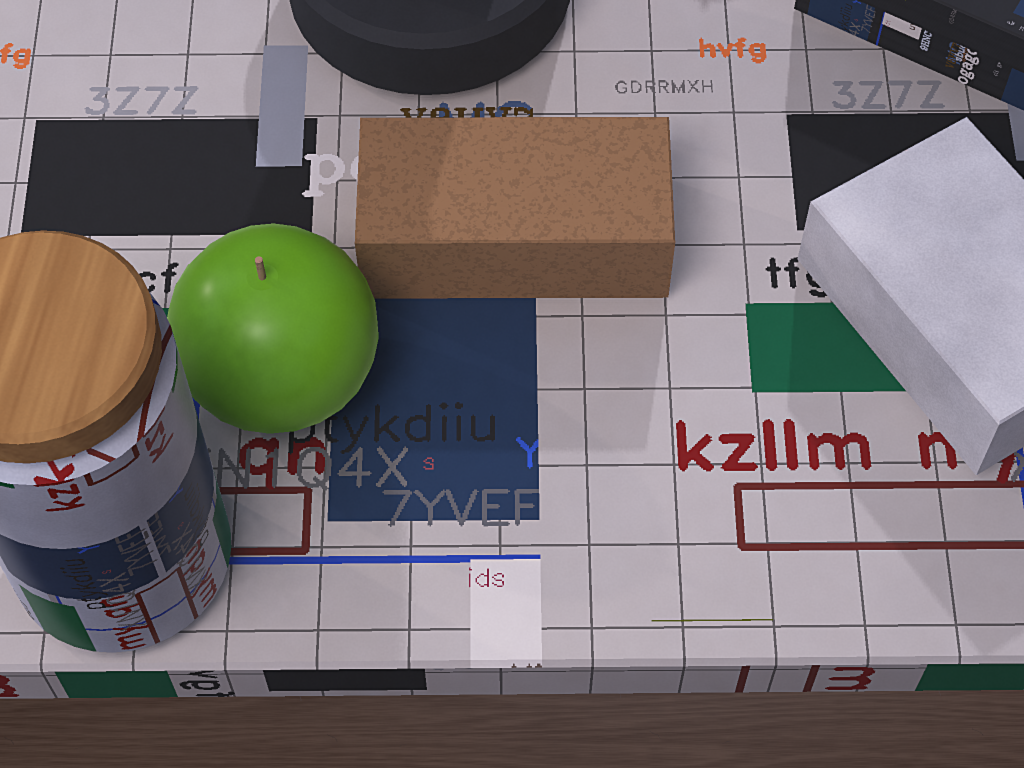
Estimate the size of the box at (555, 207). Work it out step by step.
Actual size ≈ 10.9 cm
Endpoints: (356, 207), (673, 207)
Size in pixels = 673 − 356 = 317 px
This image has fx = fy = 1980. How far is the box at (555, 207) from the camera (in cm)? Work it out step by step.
Distance = focal length × actual size / size in pixels = 1980 × 10.9 / 317 = 68.1 cm
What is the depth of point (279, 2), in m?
0.77
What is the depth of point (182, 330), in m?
0.64
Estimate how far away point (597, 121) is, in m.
0.70
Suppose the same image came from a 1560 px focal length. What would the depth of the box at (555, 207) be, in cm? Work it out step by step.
Distance = focal length × actual size / size in pixels = 1560 × 10.9 / 317 = 53.6 cm
